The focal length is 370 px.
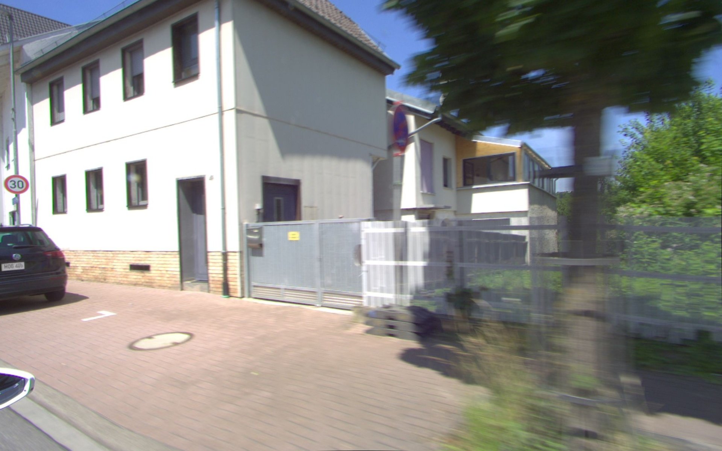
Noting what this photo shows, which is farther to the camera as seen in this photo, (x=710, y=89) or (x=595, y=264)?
(x=710, y=89)

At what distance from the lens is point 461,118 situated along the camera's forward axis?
2693 mm

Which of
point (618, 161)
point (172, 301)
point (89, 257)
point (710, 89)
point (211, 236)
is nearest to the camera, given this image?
point (618, 161)

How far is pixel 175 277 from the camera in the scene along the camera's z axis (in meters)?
8.74

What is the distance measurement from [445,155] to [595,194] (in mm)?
13372

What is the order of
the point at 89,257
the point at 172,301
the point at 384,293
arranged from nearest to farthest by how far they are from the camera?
the point at 384,293, the point at 172,301, the point at 89,257

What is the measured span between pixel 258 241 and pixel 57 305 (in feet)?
13.8

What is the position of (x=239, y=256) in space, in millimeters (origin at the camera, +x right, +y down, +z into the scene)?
(-2552, 481, 7707)

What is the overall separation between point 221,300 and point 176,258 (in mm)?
2157

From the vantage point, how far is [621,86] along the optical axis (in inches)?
71.7

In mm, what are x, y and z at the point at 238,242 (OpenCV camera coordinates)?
(-2555, 204, 7701)

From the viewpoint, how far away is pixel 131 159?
955 cm

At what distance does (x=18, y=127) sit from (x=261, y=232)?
1325cm

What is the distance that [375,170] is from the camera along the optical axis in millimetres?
13666

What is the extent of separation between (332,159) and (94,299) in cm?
628

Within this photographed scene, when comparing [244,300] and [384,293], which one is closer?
[384,293]

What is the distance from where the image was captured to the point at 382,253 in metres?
5.81

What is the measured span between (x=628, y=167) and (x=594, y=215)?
10.5 inches

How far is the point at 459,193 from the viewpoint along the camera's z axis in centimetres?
1589

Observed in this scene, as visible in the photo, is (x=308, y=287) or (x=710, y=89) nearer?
(x=710, y=89)

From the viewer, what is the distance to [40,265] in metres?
6.96

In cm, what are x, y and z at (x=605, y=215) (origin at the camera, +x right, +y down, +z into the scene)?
(127, -9, 192)

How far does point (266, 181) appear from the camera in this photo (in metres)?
8.22
